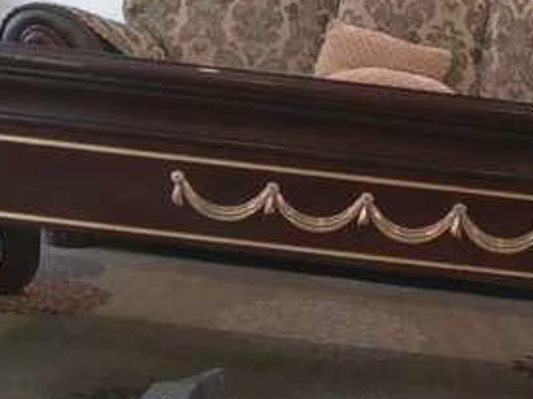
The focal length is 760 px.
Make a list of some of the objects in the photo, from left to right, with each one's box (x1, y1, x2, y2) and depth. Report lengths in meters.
beige cushion: [316, 21, 452, 81], 2.597 m
beige cushion: [327, 67, 454, 94], 2.165 m

